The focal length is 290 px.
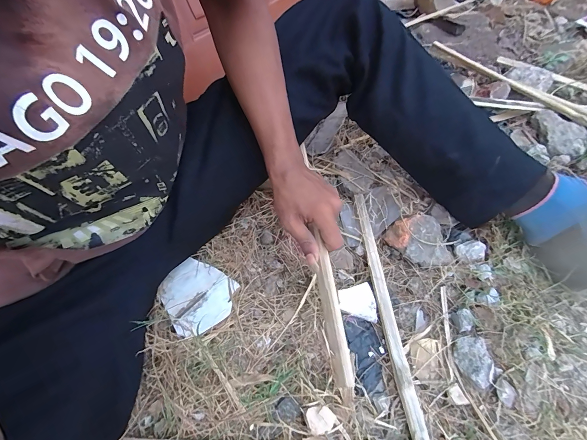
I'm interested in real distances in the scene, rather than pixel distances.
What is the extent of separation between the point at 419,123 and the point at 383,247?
191 mm

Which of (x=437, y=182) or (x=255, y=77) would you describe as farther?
(x=437, y=182)

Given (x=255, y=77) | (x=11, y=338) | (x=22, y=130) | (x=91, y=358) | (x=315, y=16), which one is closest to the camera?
(x=22, y=130)

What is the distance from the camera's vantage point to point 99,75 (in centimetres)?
19.0

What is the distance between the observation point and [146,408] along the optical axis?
0.340m

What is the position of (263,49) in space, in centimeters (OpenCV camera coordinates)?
(-3.4, -19.3, 33.1)

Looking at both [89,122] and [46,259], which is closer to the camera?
[89,122]

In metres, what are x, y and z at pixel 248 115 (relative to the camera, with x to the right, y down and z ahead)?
(-0.055, -0.129, 0.359)

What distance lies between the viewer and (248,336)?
0.381m

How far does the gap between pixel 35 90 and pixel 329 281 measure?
0.910 feet

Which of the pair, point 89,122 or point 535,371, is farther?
point 535,371

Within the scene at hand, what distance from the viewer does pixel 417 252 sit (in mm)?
429

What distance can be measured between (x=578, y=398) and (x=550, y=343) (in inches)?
2.36

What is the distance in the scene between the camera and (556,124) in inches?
21.38

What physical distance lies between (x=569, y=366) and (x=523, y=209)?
199 mm

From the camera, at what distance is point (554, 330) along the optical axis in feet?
1.235

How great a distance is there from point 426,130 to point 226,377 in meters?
0.404

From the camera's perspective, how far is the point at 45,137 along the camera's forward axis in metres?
0.168

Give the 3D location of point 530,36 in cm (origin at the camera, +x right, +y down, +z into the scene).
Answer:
(61.8, -47.8, 76.0)

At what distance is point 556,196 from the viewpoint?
0.383m

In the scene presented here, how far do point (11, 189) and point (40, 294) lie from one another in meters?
0.137

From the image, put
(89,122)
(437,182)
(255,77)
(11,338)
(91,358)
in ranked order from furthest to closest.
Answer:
(437,182) > (255,77) > (91,358) > (11,338) > (89,122)

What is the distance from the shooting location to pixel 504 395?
334mm
